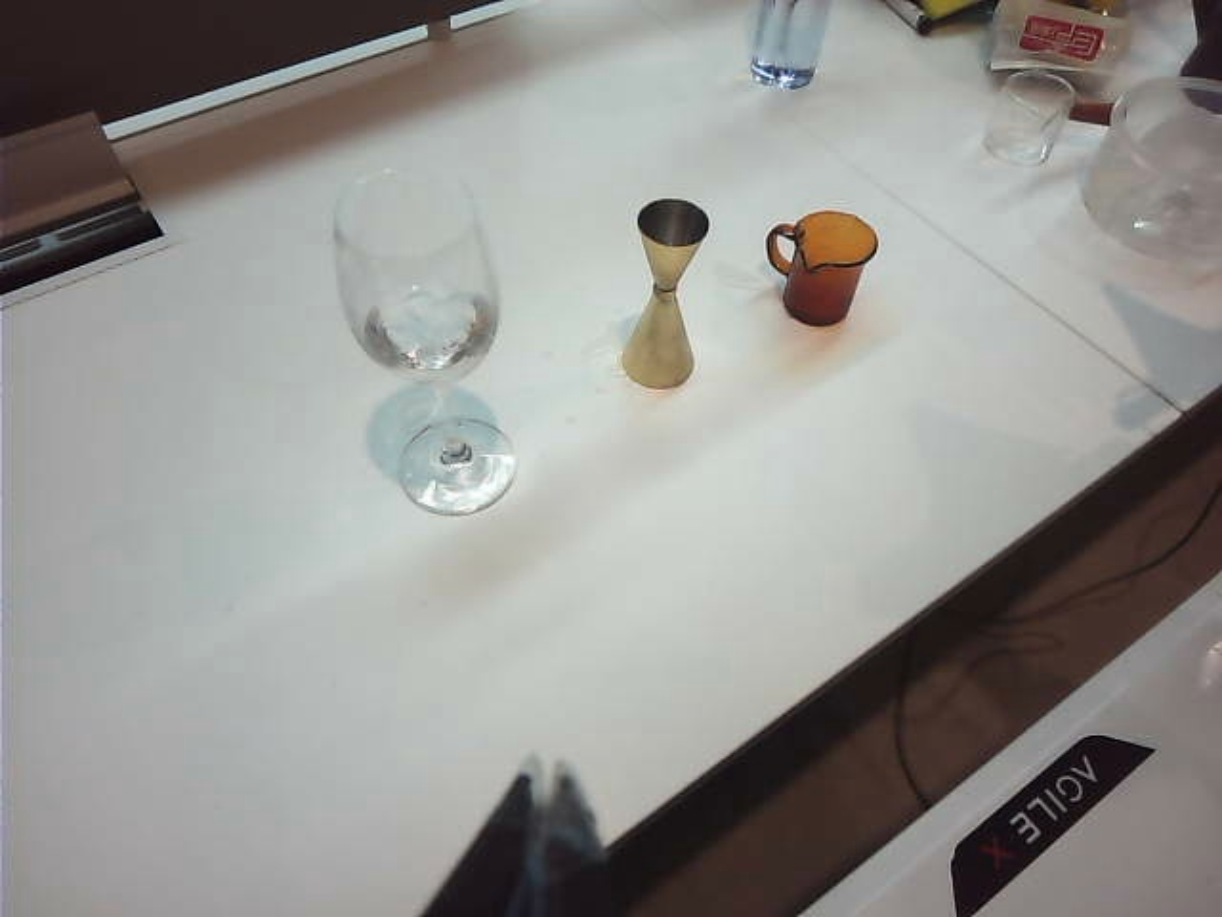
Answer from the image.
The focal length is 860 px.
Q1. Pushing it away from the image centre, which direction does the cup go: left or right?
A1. Right.

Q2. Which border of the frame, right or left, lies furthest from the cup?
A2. Left.

